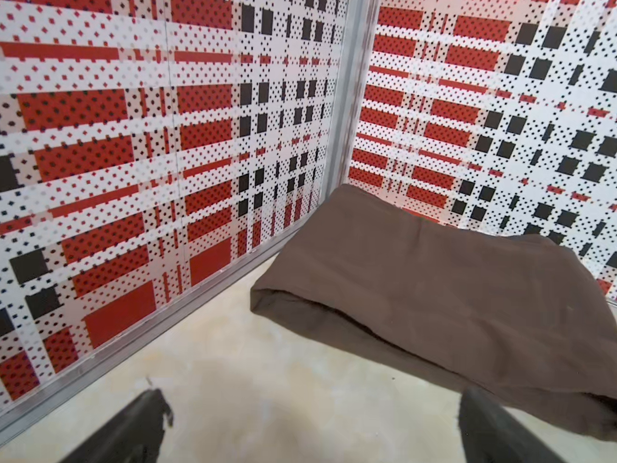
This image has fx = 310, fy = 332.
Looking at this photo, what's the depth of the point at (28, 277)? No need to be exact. It's roughly 23cm from the lens.
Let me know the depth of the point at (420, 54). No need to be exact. I'd estimate 47cm.
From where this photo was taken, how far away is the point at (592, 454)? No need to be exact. About 24cm.
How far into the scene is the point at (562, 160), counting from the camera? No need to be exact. Around 43cm.
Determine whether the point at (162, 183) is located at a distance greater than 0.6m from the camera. no
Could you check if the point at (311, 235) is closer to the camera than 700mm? yes
